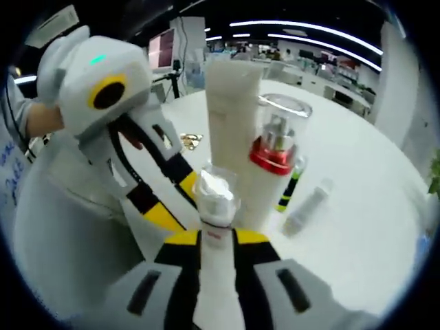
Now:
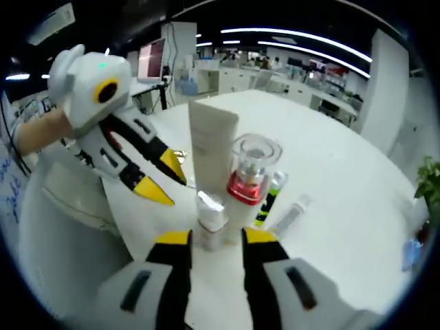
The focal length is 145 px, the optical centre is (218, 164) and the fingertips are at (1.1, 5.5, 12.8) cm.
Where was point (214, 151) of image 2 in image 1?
[234, 116]
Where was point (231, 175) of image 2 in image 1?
[254, 142]
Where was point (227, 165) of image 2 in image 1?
[249, 133]
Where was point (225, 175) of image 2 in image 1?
[248, 142]
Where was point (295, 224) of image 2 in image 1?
[319, 209]
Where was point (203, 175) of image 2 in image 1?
[221, 144]
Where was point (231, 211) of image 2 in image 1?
[253, 187]
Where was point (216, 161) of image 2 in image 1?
[237, 129]
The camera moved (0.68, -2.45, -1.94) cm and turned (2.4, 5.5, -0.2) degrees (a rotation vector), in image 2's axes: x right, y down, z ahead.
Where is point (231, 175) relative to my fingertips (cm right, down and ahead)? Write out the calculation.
Same point in image 1: (254, 142)
Lens distortion: small
Corrected for the turn = (254, 142) rotated by (-2.4, -5.5, 0.2) degrees = (239, 149)
Shift in y = 149 - 175 = -26 px
Pixels from centre = 149 - 164 = -15 px
Depth = (focal length * move down - pixels from centre * move ahead) / shift = (145 * (-2.45) - (-15) * (-1.94)) / (-26) = (-355.25 - 29.1) / (-26) = -384.35 / (-26) = 14.8 cm
Right of the camera = (x - centre x) * depth / focal length = (231 - 218) * 14.8 / 145 = 1.3 cm
Down from the camera = (y - centre y) * depth / focal length = (175 - 164) * 14.8 / 145 = 1.1 cm
Offset = (right, down, depth) - fingertips = (1.3, 1.1, 14.8) - (1.1, 5.5, 12.8) = (0.2, -4.4, 2.0) cm
Would the fingertips close on that exact spot? no
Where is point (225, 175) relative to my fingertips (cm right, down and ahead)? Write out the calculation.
Same point in image 1: (248, 142)
Lens distortion: small
Corrected for the turn = (248, 142) rotated by (-2.4, -5.5, 0.2) degrees = (234, 149)
Shift in y = 149 - 175 = -26 px
Pixels from centre = 149 - 164 = -15 px
Depth = (focal length * move down - pixels from centre * move ahead) / shift = (145 * (-2.45) - (-15) * (-1.94)) / (-26) = (-355.25 - 29.1) / (-26) = -384.35 / (-26) = 14.8 cm
Right of the camera = (x - centre x) * depth / focal length = (225 - 218) * 14.8 / 145 = 0.7 cm
Down from the camera = (y - centre y) * depth / focal length = (175 - 164) * 14.8 / 145 = 1.1 cm
Offset = (right, down, depth) - fingertips = (0.7, 1.1, 14.8) - (1.1, 5.5, 12.8) = (-0.4, -4.4, 2.0) cm
Would the fingertips close on that exact spot? no
